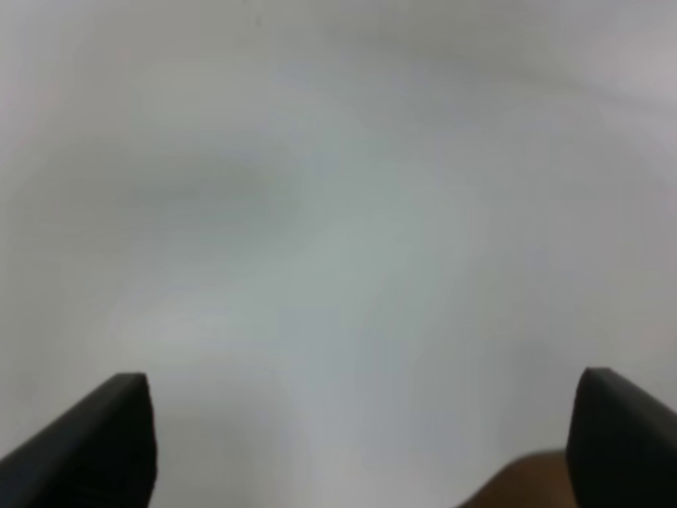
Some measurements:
Can you measure the spot at (x=256, y=193) to the spot at (x=448, y=16) (centimetres)? Roughly is fine. Answer in a sentence.
Answer: The distance separating the spot at (x=256, y=193) and the spot at (x=448, y=16) is roughly 18 centimetres.
Need to know the nearer one: the spot at (x=415, y=120) or the spot at (x=411, y=461). Answer in a sentence.
Answer: Between the spot at (x=415, y=120) and the spot at (x=411, y=461), the one more in the foreground is the spot at (x=411, y=461).
The spot at (x=116, y=362) vs the spot at (x=448, y=16): is the first one farther from the camera?
Answer: no
Guess how far the spot at (x=585, y=297) is from the lens. Give it in centimetres. Roughly is fine. Answer in a sentence.
Answer: The camera depth at the spot at (x=585, y=297) is 36 centimetres.
Distance of the spot at (x=466, y=275) from camera < 16 centimetres?
Answer: no
